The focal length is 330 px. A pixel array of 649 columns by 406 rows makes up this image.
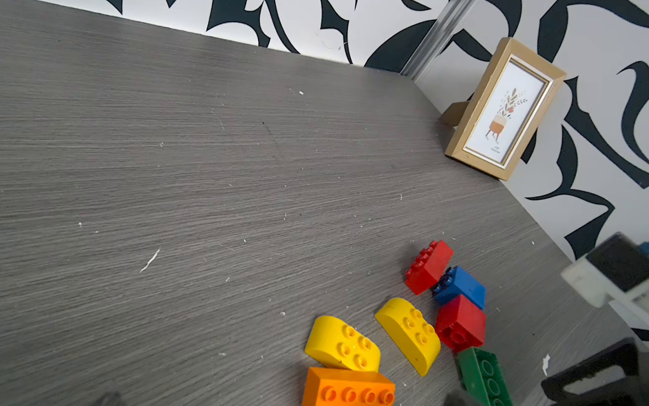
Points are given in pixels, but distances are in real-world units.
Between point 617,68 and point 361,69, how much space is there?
42.3cm

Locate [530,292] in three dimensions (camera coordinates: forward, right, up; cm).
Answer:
(50.1, 28.1, -11.9)

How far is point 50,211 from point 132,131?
113 millimetres

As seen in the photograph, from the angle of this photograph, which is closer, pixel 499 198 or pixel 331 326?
pixel 331 326

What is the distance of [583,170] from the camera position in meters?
0.680

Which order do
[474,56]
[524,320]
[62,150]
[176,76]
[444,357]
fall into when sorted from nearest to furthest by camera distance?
[62,150] < [444,357] < [176,76] < [524,320] < [474,56]

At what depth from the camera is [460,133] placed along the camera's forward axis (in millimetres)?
644

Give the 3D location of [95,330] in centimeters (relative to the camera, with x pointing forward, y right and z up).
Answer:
(18.8, -14.6, -7.6)

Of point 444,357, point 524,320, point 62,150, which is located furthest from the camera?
point 524,320

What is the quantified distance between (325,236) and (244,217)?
9.1 centimetres

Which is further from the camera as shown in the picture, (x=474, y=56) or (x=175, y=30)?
(x=474, y=56)

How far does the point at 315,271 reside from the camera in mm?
316

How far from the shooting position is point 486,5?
0.774m

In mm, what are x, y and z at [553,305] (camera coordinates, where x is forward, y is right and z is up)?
(511, 316, -139)

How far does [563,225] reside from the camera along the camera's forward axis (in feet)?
2.300

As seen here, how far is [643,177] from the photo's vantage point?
2.073 ft

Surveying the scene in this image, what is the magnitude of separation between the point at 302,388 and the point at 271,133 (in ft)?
0.929

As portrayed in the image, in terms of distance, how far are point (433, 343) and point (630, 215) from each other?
0.538 meters

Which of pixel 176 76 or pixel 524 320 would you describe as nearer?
pixel 176 76

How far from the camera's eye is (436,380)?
12.31 inches

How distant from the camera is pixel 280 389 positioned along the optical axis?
230mm

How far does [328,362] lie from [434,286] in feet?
0.595

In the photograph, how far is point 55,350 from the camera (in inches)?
6.71
